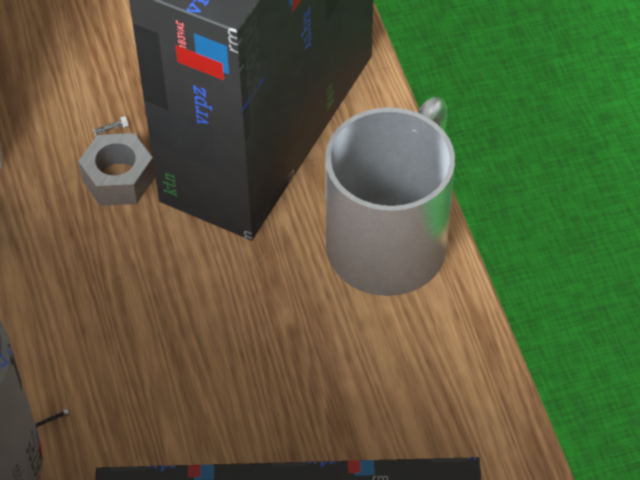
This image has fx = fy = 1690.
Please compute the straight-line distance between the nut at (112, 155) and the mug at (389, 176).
~17.1 centimetres
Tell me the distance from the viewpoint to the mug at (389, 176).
~99.7 centimetres
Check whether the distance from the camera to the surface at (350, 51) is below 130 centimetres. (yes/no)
yes
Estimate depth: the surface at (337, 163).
~95.8 centimetres
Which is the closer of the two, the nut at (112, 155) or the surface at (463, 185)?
the nut at (112, 155)
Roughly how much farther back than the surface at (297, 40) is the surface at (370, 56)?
~14.1 centimetres
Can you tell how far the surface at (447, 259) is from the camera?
~99.3 centimetres
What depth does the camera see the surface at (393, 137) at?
~96.6 centimetres
